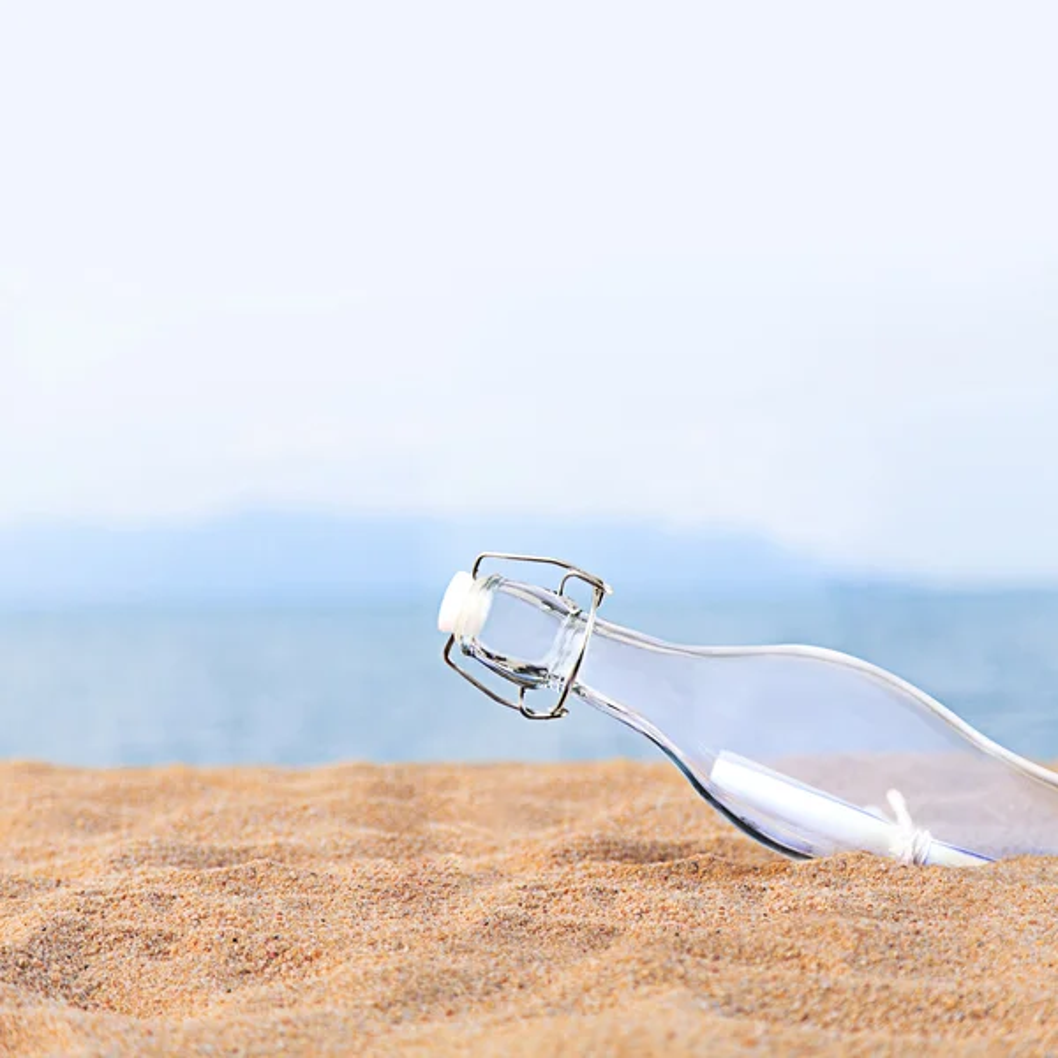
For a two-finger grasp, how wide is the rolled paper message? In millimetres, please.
12
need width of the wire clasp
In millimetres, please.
46
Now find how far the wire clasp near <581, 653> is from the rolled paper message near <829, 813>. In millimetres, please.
91
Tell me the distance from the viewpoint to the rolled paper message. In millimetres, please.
609
